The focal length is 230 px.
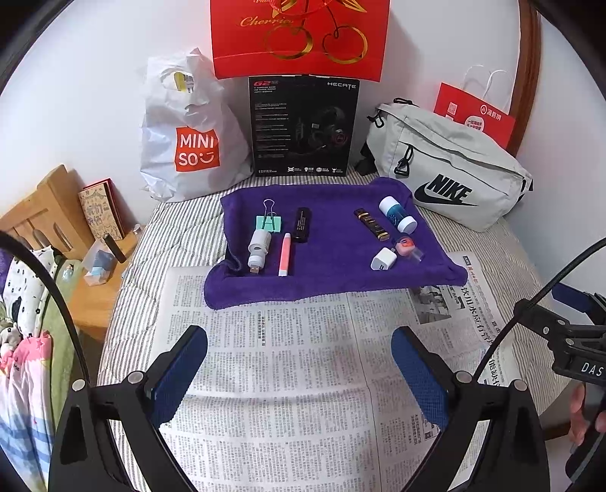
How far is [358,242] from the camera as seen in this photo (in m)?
0.370

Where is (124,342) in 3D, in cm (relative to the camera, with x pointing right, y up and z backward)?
(-25.3, -11.5, -25.2)

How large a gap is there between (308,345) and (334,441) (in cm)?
12.1

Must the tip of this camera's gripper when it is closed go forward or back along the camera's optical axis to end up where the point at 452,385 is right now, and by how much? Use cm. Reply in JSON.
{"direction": "back", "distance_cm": 7.0}

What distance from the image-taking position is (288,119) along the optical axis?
39.2cm

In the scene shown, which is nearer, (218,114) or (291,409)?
(291,409)

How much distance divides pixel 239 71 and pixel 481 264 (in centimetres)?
58.4

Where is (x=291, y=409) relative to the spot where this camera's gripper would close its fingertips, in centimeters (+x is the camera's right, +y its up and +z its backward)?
(-0.9, -12.2, -8.3)

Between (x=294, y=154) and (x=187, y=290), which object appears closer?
(x=187, y=290)

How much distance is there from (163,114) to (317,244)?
0.348m

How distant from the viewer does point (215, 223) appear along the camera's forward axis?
1.324 feet

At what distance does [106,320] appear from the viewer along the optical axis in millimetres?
432

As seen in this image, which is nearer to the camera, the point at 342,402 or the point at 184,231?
the point at 342,402

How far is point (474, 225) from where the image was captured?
0.406 metres

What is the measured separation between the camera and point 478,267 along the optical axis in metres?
0.339

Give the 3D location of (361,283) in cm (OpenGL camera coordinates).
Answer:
(8.3, -2.8, -30.3)

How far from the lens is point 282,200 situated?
0.417m

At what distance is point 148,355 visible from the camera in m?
0.245

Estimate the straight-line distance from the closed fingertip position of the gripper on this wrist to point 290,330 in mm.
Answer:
161

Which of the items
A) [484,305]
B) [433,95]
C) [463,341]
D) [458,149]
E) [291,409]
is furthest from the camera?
[433,95]

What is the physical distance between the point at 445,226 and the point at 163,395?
52.0 centimetres

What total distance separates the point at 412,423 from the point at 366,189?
0.398m

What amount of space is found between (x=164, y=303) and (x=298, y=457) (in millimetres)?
267

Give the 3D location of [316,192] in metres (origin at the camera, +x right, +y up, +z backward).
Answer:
(0.032, 0.132, -0.419)

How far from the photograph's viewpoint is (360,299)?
311 millimetres

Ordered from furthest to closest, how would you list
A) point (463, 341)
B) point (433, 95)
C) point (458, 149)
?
point (433, 95), point (458, 149), point (463, 341)

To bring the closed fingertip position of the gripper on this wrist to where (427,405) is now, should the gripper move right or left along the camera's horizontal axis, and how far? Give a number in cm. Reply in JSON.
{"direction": "right", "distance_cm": 4.9}
